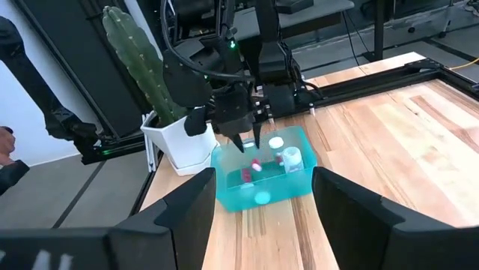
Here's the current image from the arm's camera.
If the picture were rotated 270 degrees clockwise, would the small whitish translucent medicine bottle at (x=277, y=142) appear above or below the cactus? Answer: Above
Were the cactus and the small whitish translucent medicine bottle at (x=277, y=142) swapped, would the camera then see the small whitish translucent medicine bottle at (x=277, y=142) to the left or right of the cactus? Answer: Left
